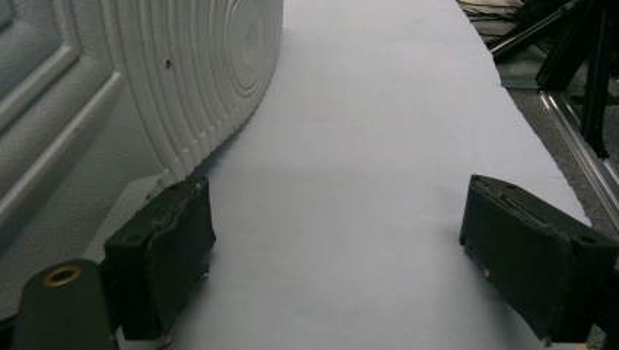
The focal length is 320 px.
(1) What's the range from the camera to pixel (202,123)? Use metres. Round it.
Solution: Estimated at 0.11 m.
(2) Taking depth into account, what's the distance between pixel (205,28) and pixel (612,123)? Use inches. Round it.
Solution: The distance is about 50 in.
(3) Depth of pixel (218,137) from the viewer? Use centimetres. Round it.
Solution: I'd estimate 12 cm.
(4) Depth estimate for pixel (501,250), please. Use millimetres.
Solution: It's roughly 75 mm from the lens.
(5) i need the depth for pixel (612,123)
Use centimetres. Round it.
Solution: Close to 94 cm.
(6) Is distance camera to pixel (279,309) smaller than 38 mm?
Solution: nope
